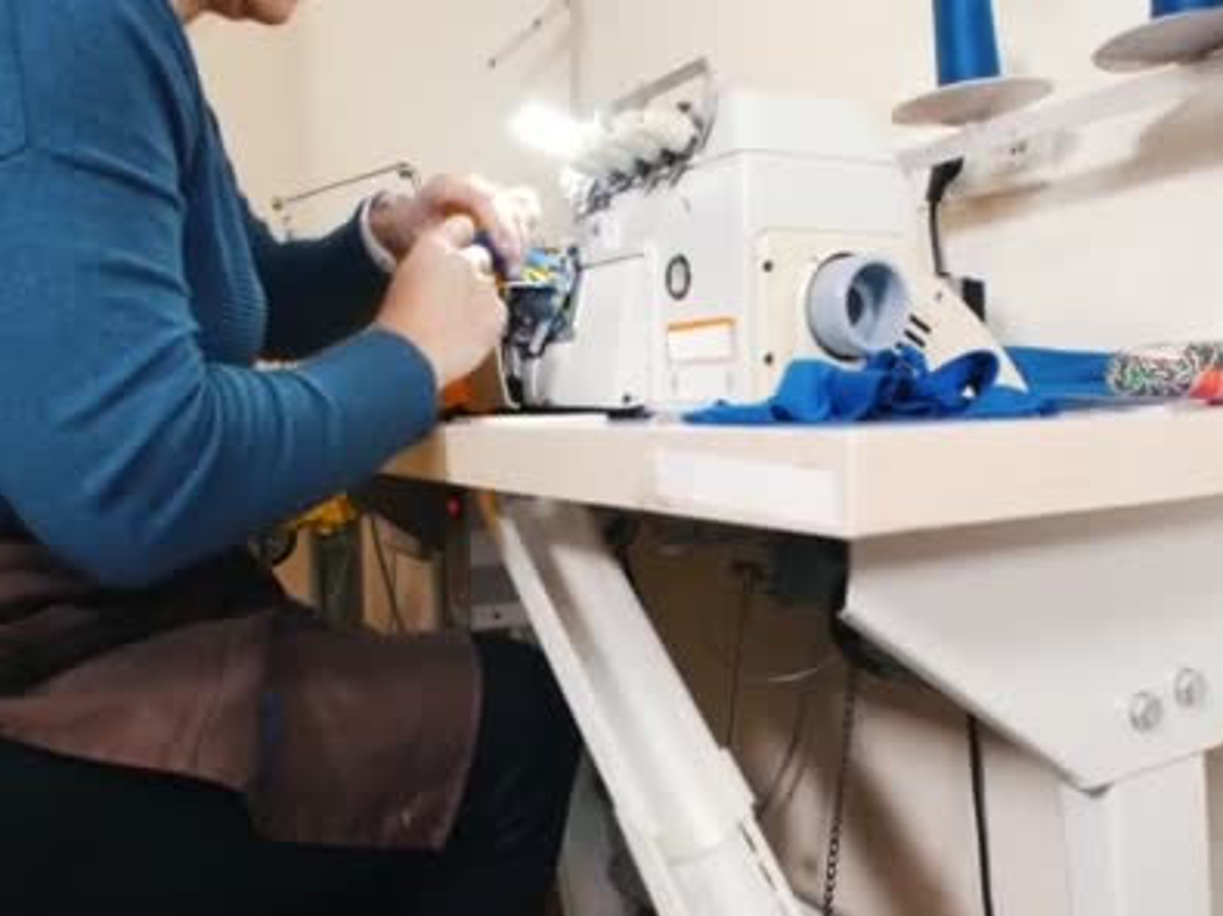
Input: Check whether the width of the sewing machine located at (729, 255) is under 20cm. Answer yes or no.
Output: No
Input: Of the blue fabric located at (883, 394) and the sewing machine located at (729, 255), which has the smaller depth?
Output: blue fabric
